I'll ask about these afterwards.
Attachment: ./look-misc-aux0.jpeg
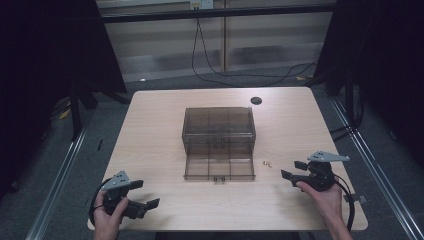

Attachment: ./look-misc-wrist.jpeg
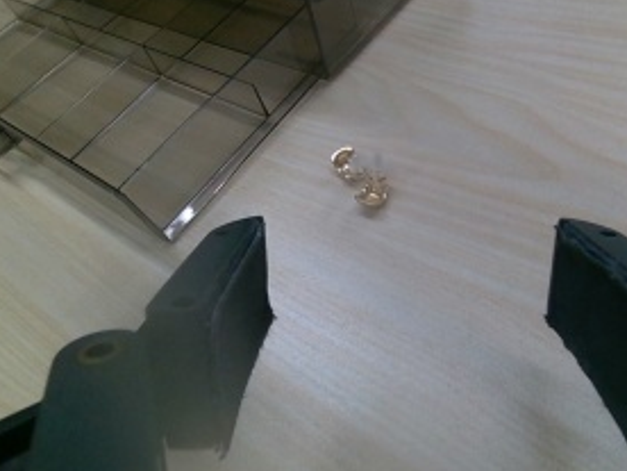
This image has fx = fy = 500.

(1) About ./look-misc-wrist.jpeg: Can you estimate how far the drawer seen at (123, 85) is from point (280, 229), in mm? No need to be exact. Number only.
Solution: 132
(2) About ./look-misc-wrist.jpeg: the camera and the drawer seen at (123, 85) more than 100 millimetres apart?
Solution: yes
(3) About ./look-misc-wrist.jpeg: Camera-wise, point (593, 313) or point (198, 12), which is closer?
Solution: point (593, 313)
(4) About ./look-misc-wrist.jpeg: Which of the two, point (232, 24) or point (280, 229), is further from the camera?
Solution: point (232, 24)
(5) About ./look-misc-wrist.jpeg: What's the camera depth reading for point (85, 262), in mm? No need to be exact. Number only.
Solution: 192
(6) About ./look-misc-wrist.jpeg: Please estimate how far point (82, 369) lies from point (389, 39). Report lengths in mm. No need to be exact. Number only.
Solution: 200
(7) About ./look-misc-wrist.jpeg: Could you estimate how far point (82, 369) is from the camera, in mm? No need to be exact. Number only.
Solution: 65
